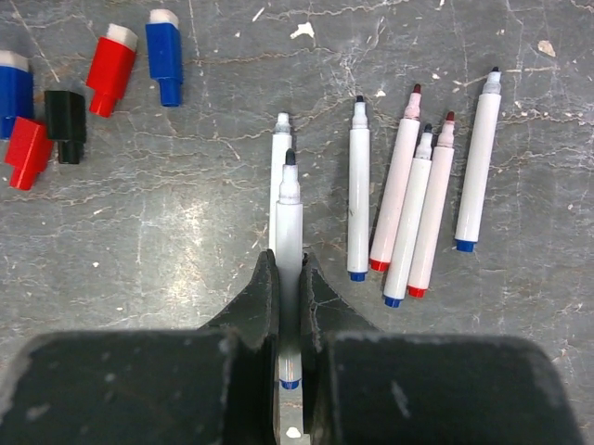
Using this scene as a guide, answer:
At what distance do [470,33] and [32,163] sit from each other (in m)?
0.214

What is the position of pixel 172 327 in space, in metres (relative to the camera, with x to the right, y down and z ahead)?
(-0.065, 0.054, 0.187)

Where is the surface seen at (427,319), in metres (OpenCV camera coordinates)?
(0.065, 0.048, 0.181)

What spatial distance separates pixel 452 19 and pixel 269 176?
111 millimetres

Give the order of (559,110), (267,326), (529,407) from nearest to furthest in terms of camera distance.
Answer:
(529,407) → (267,326) → (559,110)

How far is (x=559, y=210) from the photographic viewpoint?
0.172m

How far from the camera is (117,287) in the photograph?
18.6 cm

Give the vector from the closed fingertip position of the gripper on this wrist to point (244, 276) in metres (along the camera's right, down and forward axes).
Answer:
(-0.025, 0.010, 0.033)

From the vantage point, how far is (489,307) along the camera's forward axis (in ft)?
0.587

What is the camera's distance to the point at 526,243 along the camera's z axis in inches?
6.87

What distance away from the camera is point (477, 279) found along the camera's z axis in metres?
0.178

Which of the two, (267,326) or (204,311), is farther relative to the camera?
(204,311)

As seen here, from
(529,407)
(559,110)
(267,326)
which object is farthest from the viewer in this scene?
(559,110)

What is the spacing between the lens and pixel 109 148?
0.178 metres

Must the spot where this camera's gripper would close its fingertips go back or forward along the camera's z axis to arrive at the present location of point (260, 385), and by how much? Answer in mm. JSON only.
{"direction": "back", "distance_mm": 98}

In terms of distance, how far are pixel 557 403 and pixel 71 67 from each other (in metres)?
0.216

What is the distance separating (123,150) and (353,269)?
0.126 meters

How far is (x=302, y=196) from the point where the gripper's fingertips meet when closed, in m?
0.041

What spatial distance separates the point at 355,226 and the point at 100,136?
0.433 ft

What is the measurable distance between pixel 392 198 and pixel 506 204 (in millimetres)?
57

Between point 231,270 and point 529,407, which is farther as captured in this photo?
point 231,270

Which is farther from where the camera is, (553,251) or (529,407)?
(553,251)

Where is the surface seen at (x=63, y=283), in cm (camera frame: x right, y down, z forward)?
(-12.2, 3.1, 18.8)

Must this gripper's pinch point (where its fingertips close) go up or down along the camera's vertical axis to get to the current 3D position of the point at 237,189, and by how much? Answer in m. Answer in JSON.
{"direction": "up", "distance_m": 0.034}

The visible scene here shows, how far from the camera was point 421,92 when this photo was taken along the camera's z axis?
0.169 metres

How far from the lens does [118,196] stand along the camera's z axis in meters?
0.181

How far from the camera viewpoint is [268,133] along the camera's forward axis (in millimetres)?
174
